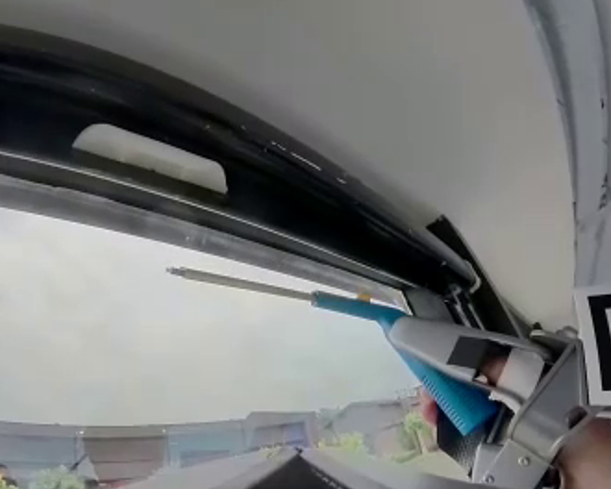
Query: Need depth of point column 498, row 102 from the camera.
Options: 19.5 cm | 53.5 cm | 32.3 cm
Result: 32.3 cm
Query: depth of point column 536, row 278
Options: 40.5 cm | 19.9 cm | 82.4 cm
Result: 82.4 cm
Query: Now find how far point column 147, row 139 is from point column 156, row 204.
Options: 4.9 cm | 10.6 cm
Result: 10.6 cm
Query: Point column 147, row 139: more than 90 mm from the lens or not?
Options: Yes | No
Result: Yes
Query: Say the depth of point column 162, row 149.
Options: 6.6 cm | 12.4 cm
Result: 12.4 cm
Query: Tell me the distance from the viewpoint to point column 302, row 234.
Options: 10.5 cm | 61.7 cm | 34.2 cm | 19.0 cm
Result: 19.0 cm
